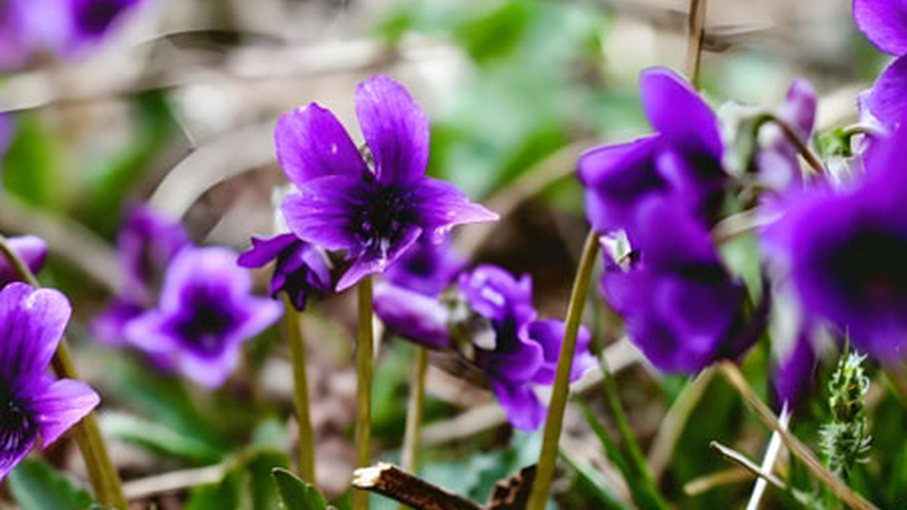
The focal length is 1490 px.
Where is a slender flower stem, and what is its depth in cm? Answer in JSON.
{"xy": [541, 478], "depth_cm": 16.0}
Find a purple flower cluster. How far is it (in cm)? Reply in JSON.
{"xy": [670, 230], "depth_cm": 13.0}
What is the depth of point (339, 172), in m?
0.159
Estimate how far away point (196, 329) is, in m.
0.206
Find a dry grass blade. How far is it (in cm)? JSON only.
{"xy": [835, 480], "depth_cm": 15.6}
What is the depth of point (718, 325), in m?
0.134
